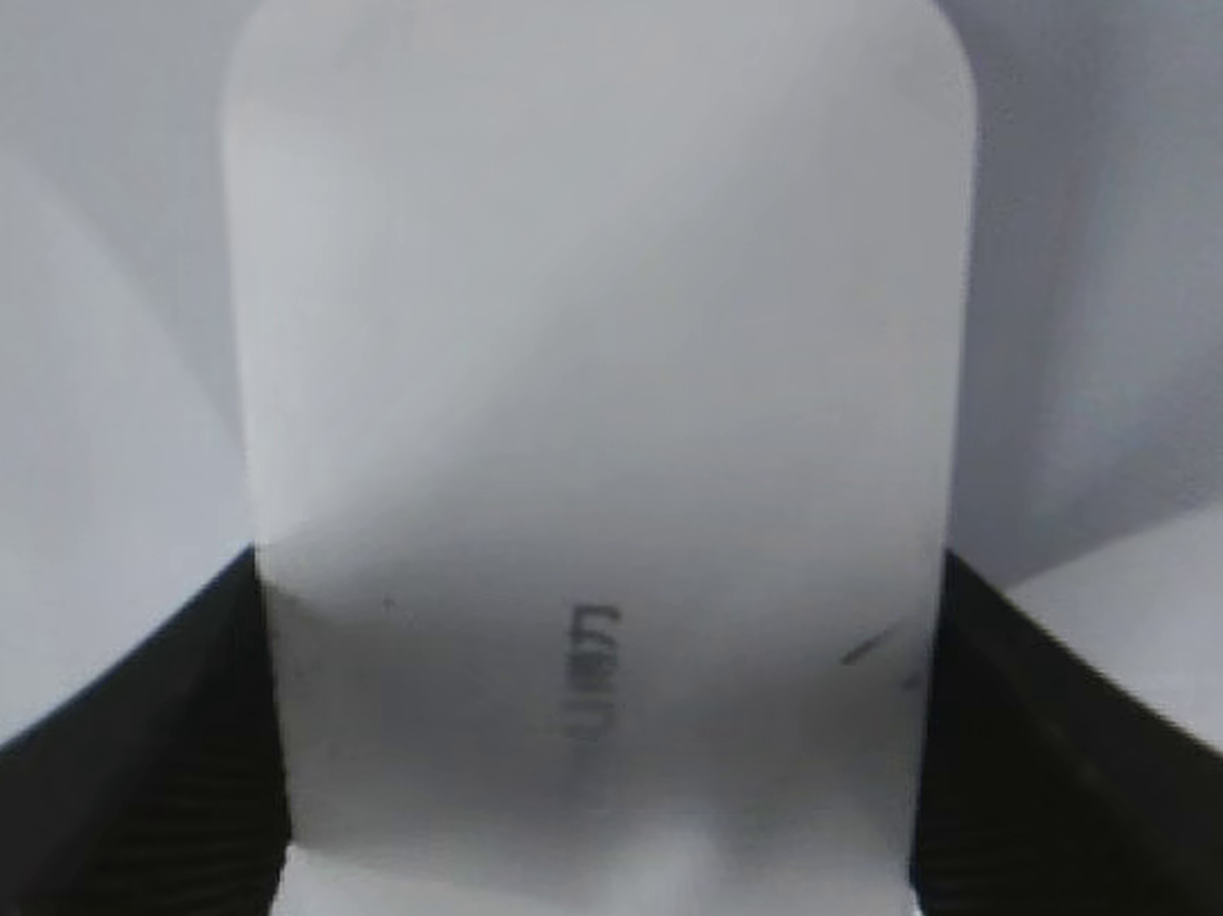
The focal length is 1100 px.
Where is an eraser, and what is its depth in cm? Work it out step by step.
Position in the image: (603, 414)
Endpoints: (247, 444), (951, 444)
Span in pixels = 951 − 247 = 704 px
Actual span ≈ 6.1 cm
Distance = focal length × actual span / span in pixels = 1100 × 6.1 / 704 = 9.5 cm
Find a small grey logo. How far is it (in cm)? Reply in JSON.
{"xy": [587, 677], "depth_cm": 10.1}
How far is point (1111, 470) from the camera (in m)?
0.135
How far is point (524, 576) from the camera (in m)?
0.098
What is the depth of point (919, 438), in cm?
9.4
